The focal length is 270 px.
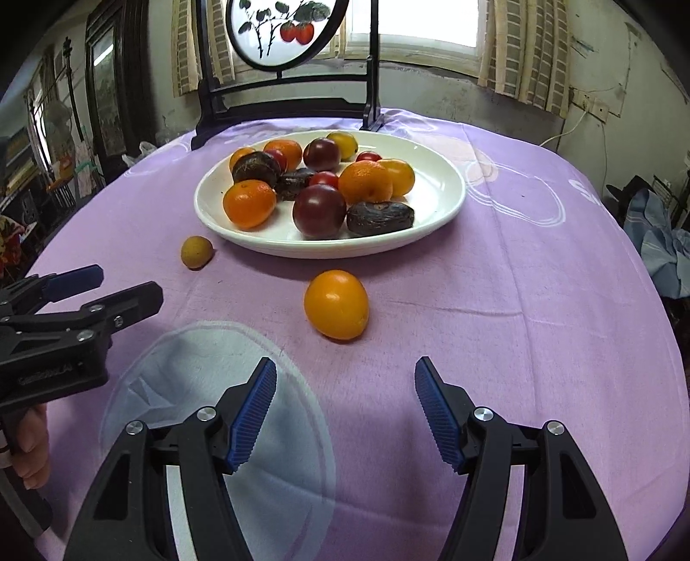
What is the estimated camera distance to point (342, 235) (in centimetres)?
19.3

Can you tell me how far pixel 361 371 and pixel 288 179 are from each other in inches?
6.95

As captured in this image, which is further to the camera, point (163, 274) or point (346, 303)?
point (163, 274)

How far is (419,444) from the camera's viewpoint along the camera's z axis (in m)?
0.111

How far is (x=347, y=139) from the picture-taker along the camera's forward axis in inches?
10.90

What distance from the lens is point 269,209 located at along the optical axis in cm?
19.6

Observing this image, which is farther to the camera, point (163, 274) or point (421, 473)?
point (163, 274)

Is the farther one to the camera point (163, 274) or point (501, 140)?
point (501, 140)

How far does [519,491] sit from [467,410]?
3.07 inches

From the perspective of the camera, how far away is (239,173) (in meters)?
0.194

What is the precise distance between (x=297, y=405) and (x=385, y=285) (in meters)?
0.095

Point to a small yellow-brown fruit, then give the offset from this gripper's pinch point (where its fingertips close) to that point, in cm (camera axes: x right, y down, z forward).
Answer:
[197, 252], offset (-11.5, -6.8, 5.0)

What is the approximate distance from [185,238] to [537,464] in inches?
11.23

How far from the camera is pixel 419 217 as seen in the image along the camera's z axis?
21.4cm

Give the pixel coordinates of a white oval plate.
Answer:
(436, 207)

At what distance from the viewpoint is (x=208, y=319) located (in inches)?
6.20

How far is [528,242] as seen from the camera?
0.203 meters

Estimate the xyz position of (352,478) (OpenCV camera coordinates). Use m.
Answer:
(0.003, 0.085, 0.102)

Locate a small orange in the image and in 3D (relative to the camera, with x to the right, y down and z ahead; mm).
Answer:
(337,304), at (-5, 6, 136)

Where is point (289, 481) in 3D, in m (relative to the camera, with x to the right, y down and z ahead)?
(-0.027, 0.088, 0.100)
